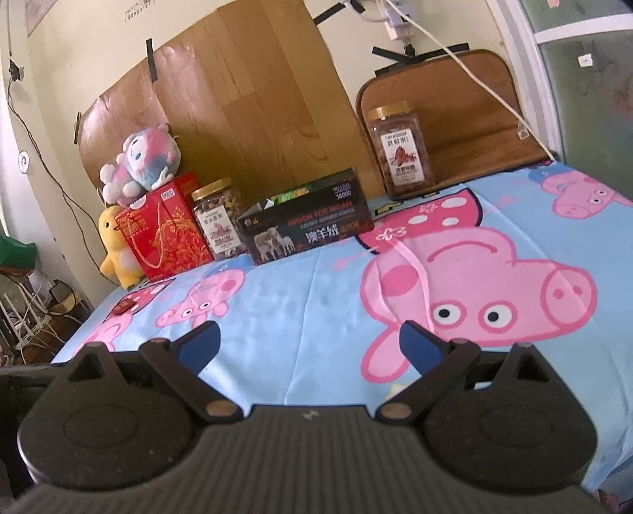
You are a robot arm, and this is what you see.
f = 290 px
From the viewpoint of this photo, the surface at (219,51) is fifty-three centimetres away.
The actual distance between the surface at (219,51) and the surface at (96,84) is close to forty-one centimetres.
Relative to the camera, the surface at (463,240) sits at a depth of thirty centimetres.
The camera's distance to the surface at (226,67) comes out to fifty-four centimetres.
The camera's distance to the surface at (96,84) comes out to fifty-eight centimetres.
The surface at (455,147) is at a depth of fifty-five centimetres.
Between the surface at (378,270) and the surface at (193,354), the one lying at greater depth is the surface at (378,270).
